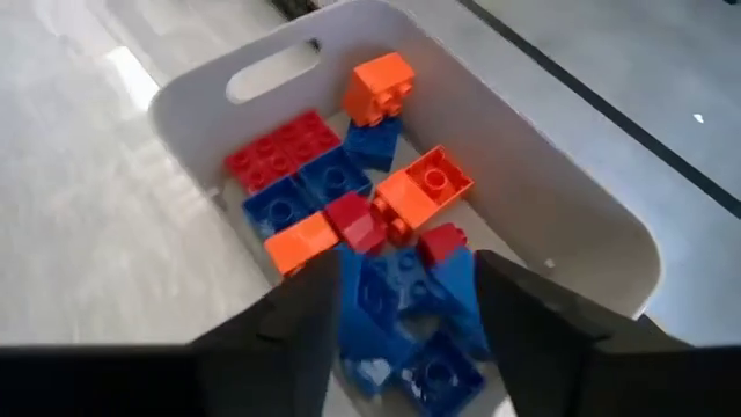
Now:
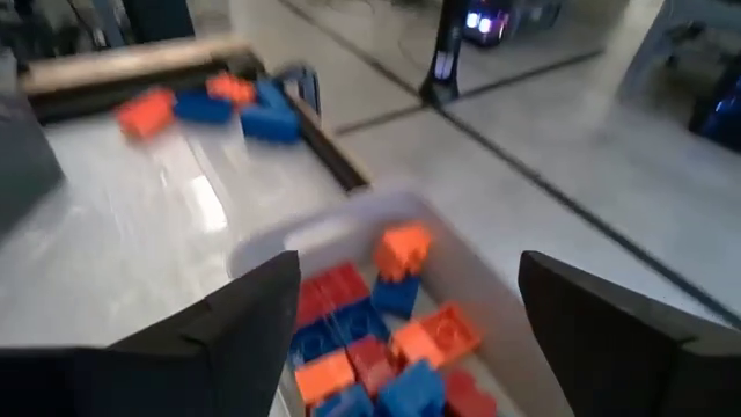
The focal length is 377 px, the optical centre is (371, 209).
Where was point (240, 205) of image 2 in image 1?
[159, 54]
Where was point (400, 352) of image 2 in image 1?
[385, 204]
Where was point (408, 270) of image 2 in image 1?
[387, 112]
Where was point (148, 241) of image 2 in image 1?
[45, 110]
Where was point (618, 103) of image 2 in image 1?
out of view
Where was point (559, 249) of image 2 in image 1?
[519, 98]
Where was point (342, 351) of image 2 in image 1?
[319, 214]
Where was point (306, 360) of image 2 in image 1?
[277, 229]
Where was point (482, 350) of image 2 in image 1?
[473, 195]
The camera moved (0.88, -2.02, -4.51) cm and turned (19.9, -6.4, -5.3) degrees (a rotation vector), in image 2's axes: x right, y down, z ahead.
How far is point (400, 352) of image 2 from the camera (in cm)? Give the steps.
Same point in image 1: (385, 204)
Lens distortion: small
Without the rotation = (385, 204) rotated by (-19.9, 6.4, 5.3) degrees = (424, 344)
Disparity in x = 424 - 400 = 24 px
Pixels from centre = 424 - 371 = 53 px
Depth = (focal length × move right - pixels from centre × move ahead) / disparity = (377 × 0.88 - 53 × (-4.51)) / 24 = (331.76 - (-239.03)) / 24 = 570.79 / 24 = 23.8 cm
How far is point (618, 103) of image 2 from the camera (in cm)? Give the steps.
Same point in image 1: out of view, so can't triangulate
Depth by eye ≈ 230.9 cm
